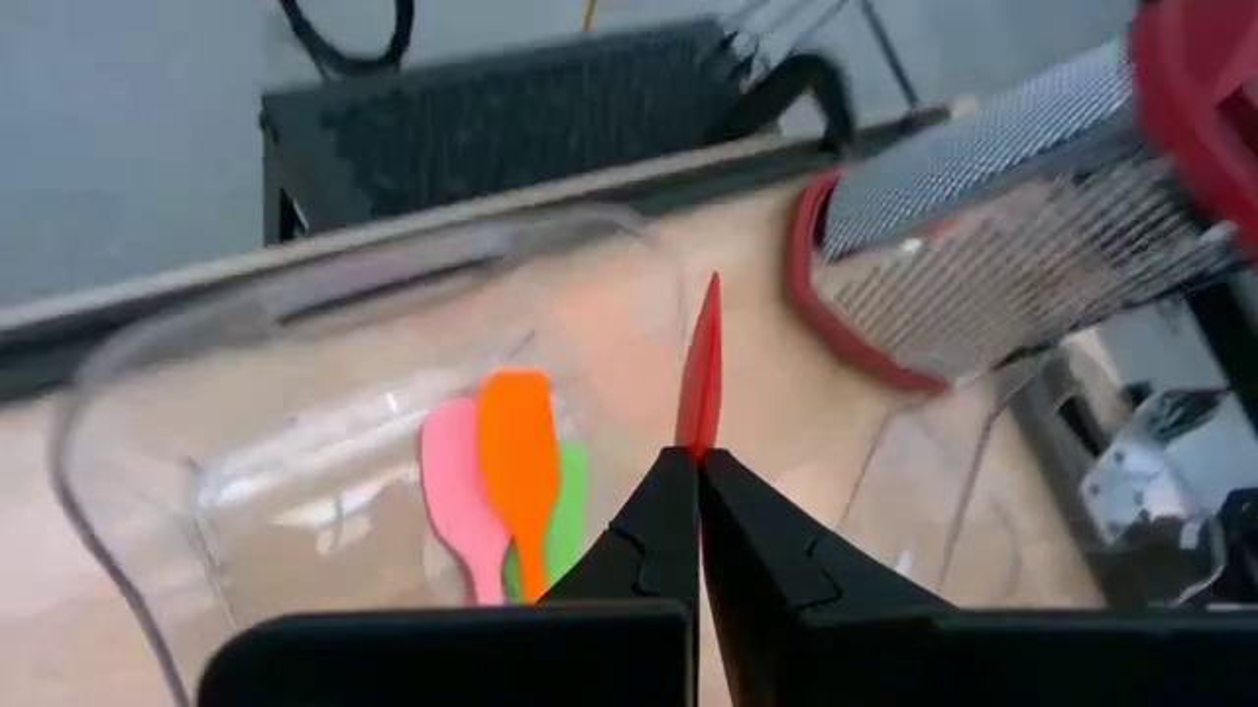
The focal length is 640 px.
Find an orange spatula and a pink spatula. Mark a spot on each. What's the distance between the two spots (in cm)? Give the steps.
Orange spatula: pixel (514, 405), depth: about 27.6 cm
Pink spatula: pixel (468, 527), depth: about 25.5 cm
Gap across the image: about 5.0 cm
Depth gap = 27.6 - 25.5 = 2.1 cm
Total distance = sqrt(gap across the image^2 + depth gap^2) = sqrt(5.0^2 + 2.1^2) = 5.4 cm
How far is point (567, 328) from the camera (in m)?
0.310
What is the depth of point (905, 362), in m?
0.391
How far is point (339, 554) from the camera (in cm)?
23.7
